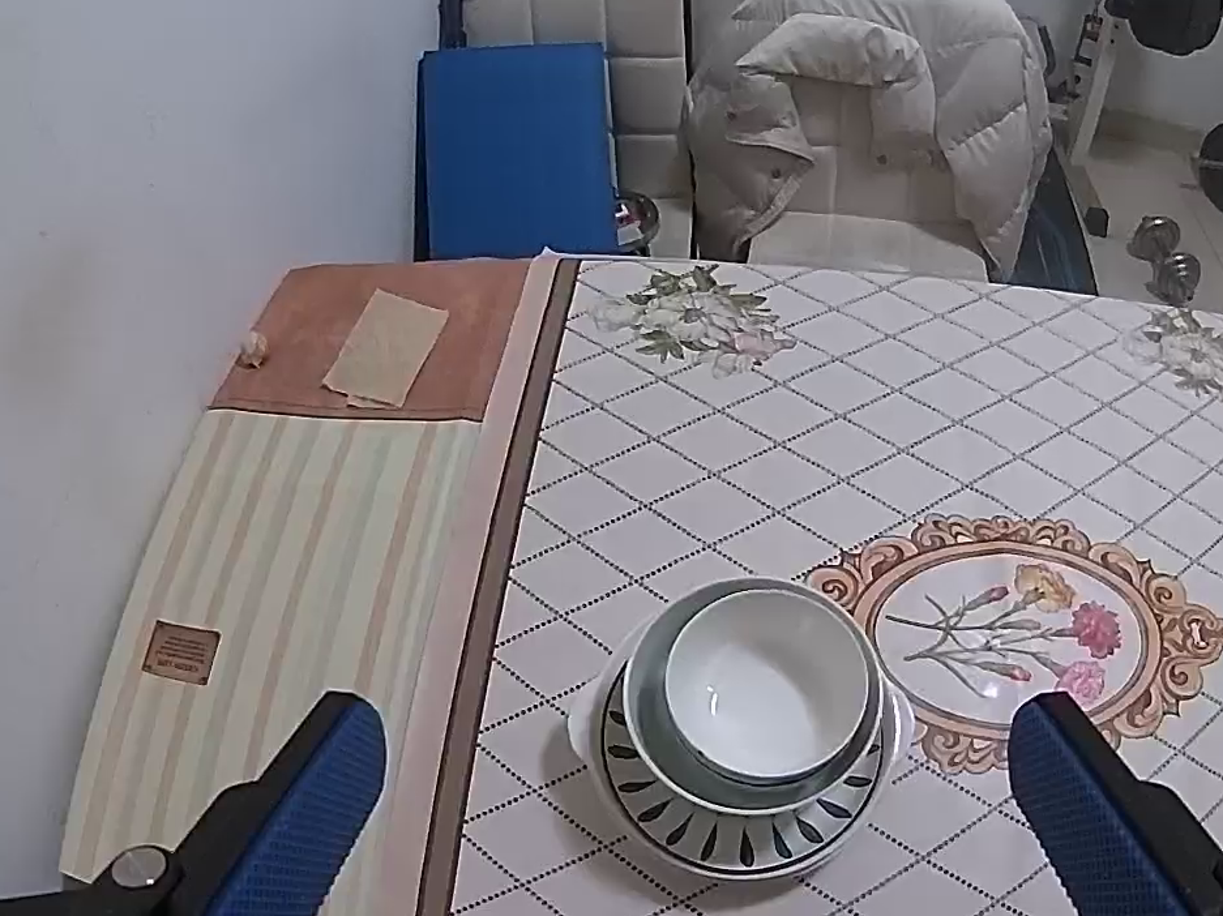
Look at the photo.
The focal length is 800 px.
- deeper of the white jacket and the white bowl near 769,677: white jacket
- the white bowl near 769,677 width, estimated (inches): 5
